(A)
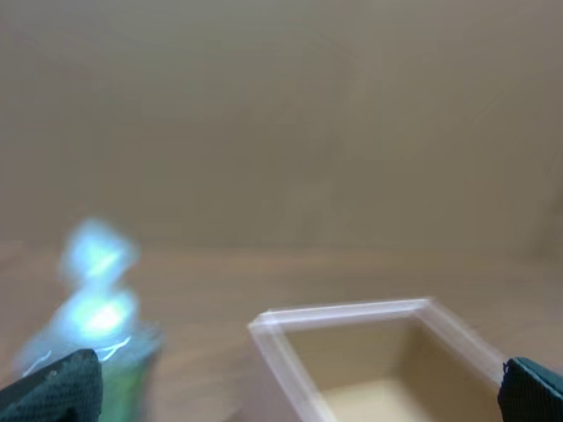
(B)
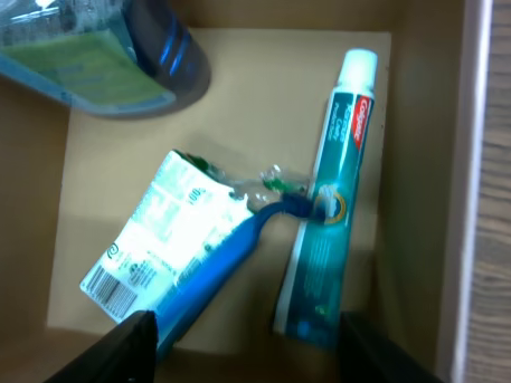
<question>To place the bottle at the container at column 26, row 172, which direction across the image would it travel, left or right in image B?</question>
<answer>left</answer>
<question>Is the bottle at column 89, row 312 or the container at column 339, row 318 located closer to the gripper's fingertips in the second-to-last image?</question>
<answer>bottle</answer>
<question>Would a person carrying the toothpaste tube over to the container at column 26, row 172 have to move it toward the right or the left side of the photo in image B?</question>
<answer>left</answer>
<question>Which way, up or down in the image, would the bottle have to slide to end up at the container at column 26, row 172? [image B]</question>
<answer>down</answer>
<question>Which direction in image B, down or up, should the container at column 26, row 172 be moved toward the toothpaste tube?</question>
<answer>down</answer>
